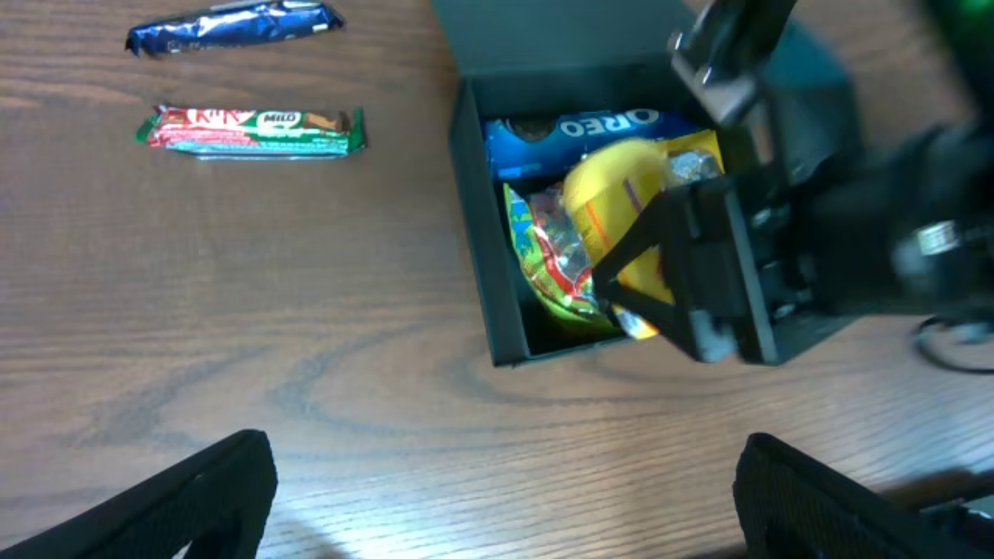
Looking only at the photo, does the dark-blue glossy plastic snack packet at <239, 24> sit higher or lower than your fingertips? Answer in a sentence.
In the photo, the dark-blue glossy plastic snack packet at <239, 24> appears higher than the fingertips.

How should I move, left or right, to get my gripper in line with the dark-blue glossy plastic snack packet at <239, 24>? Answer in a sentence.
Pretty sure it's left.

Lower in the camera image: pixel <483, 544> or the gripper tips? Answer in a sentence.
In the camera image, pixel <483, 544> appears lower than the gripper tips.

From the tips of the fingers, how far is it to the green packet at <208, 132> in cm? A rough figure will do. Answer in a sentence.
I'd put it at 33 cm.

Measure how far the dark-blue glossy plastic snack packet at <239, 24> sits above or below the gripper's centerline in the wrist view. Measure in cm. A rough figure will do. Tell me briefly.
8 cm up relative to the gripper axis.

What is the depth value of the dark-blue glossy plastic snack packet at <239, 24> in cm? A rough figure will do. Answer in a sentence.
The camera is 35 cm from the dark-blue glossy plastic snack packet at <239, 24>.

